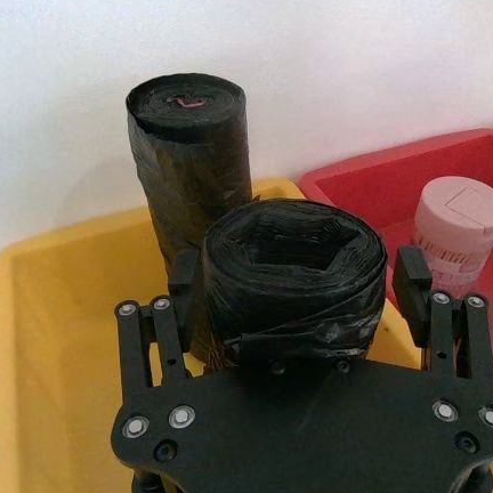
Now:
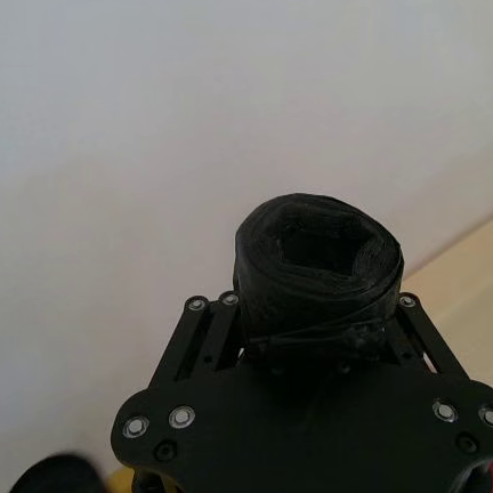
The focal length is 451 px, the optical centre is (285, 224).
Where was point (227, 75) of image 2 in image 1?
out of view
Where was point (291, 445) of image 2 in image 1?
on the gripper
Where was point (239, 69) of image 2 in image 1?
out of view
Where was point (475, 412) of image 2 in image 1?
on the gripper
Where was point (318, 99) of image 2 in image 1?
out of view
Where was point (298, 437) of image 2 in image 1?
on the gripper
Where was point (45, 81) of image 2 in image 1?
out of view
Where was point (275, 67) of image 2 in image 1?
out of view
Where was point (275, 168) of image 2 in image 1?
out of view
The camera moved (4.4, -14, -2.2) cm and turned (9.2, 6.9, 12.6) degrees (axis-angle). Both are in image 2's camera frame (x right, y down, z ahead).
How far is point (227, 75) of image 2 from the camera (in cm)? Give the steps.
Match in image 1: out of view, so can't triangulate
Depth: about 27.2 cm
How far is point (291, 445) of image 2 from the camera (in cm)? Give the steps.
Match in image 1: it moves with the camera, so can't triangulate
Depth: about 10.4 cm
